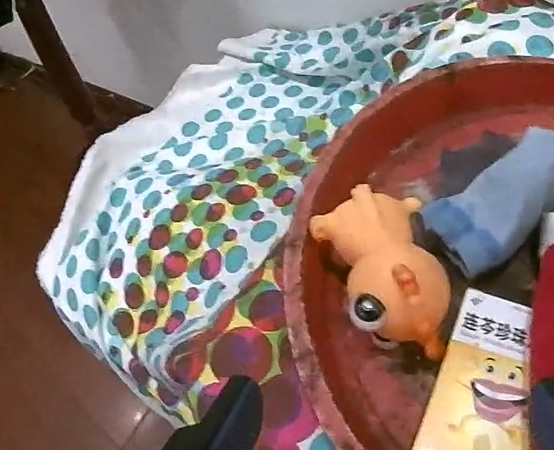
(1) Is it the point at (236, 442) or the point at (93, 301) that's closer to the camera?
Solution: Between the point at (236, 442) and the point at (93, 301), the one more in the foreground is the point at (236, 442).
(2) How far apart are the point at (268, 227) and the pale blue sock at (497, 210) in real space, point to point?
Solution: Taking depth into account, the point at (268, 227) and the pale blue sock at (497, 210) are 215 mm apart.
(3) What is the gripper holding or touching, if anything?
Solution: Nothing that can be seen
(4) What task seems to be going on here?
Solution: The gripper seems to be picking up or sorting small items in a round red container.
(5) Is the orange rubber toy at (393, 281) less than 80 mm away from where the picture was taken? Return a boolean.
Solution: False
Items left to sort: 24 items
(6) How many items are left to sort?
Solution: There are 24 items left to sort.
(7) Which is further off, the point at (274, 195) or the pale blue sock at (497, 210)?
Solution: Depth comparison of the point at (274, 195) and the pale blue sock at (497, 210): the farther is the point at (274, 195).
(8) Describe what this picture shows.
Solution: A worn red round container holding an orange toy, a blue cloth item and a yellow box with a smiling face sits on a colourful dotted cloth, with dark gripper fingers at the bottom edge.
